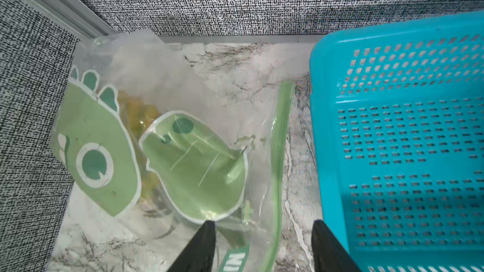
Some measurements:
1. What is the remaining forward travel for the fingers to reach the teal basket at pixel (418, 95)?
18.9 cm
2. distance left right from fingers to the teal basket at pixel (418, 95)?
right: 22.1 cm
